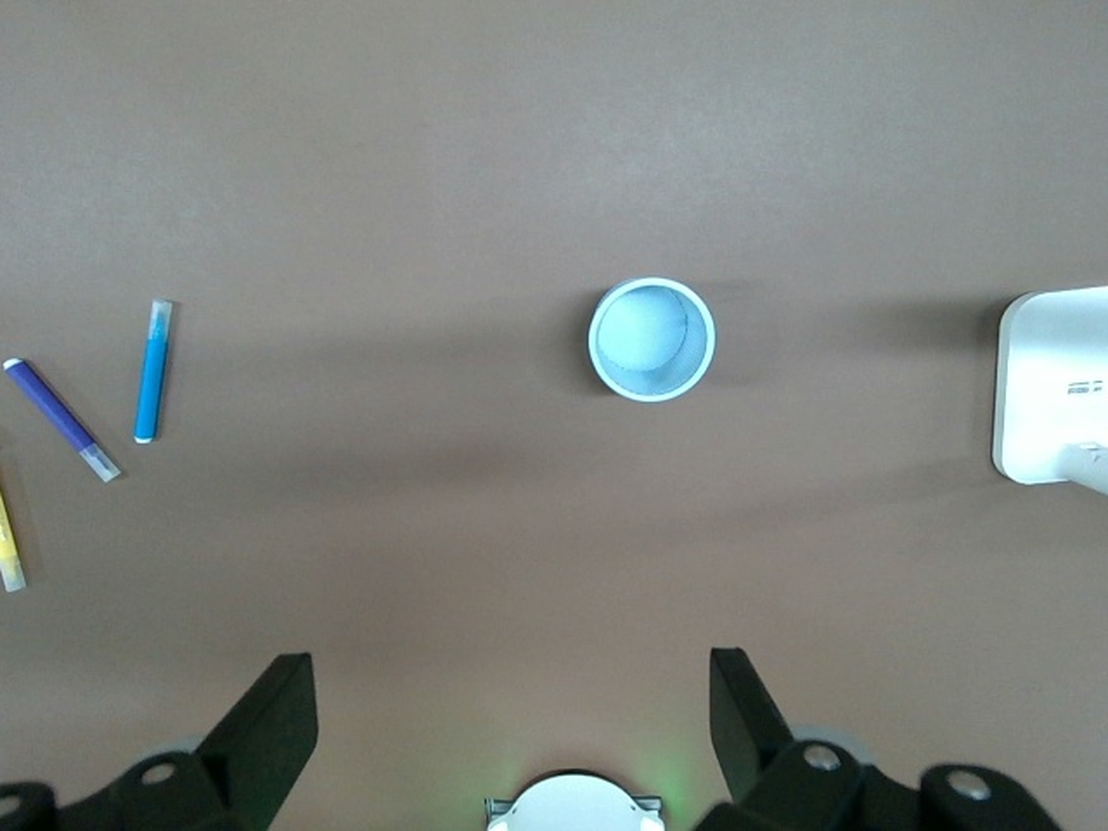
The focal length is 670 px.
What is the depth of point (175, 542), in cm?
64.0
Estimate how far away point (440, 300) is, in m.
0.574
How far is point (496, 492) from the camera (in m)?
0.620
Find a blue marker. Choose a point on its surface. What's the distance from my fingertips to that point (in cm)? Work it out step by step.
Where the fingertips would meet: pixel (513, 662), depth: about 16.4 cm
Blue marker: pixel (18, 367), depth: about 58.5 cm
Forward = object depth - fingertip depth = 58.5 - 16.4 = 42.1 cm
Right of the fingertips: about -46.5 cm
Down from the fingertips: about -10.4 cm
Distance = sqrt(forward^2 + right^2 + down^2) = sqrt(42.1^2 + (-46.5)^2 + (-10.4)^2) = 63.6 cm
